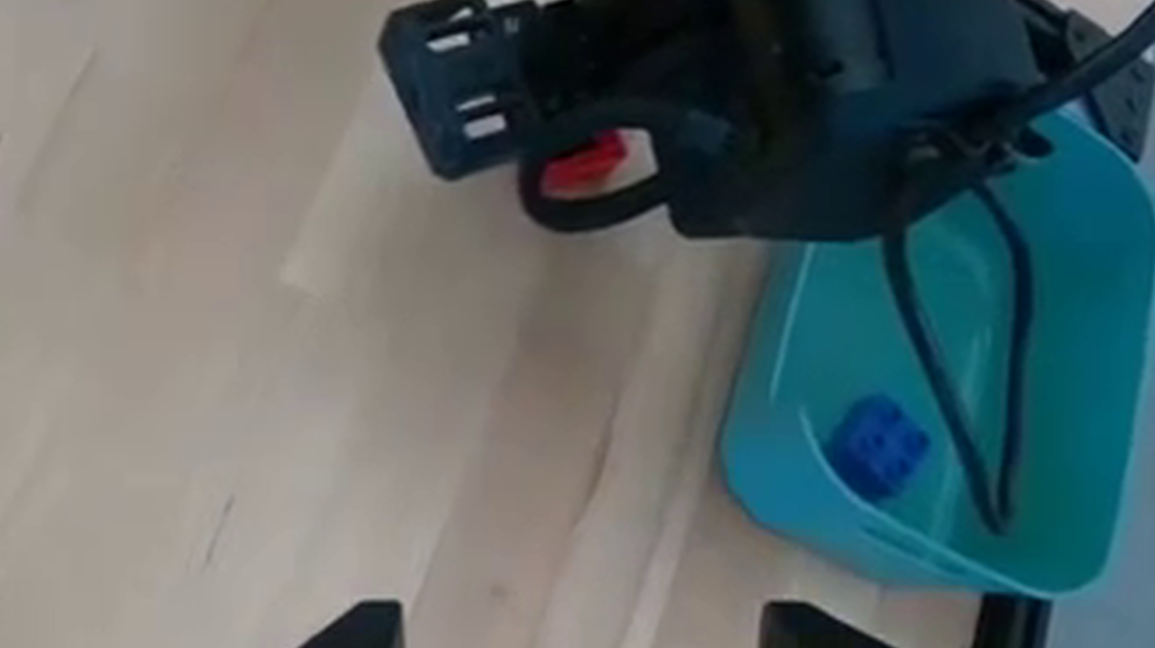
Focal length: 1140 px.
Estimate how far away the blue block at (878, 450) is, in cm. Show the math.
True size ≈ 3.8 cm
Opposite edges: (845, 416), (909, 481)
Apparent size = √((909 - 845)² + (481 - 416)²) = 91 px
Depth = focal length · true size / apparent size = 1140 · 3.8 / 91 = 47.6 cm
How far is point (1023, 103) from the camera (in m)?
0.265
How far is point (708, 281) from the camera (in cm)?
48.8
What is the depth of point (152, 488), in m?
0.390
